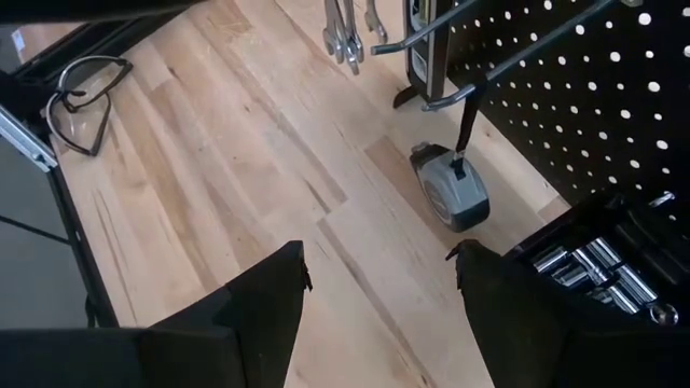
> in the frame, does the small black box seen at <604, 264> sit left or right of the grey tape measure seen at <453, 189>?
right
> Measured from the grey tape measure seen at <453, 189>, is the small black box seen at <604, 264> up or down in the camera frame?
down
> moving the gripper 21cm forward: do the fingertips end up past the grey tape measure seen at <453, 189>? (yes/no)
Yes.
